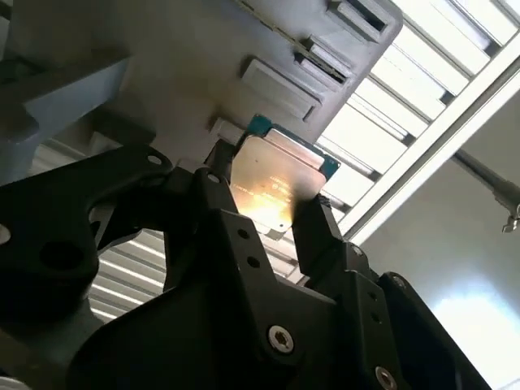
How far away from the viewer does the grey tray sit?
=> Roughly 0.216m.
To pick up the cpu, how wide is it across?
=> Roughly 0.038m.
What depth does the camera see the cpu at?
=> Roughly 0.137m.
